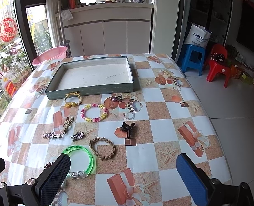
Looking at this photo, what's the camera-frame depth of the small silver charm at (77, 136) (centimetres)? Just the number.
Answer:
27.0
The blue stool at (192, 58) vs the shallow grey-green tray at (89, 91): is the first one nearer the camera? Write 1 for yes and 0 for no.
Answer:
0
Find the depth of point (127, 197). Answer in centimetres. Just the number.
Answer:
17.9
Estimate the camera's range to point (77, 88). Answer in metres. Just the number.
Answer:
0.351
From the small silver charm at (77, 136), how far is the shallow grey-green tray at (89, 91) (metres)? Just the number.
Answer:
0.149
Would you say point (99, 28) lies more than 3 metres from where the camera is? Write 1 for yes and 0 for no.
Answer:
0
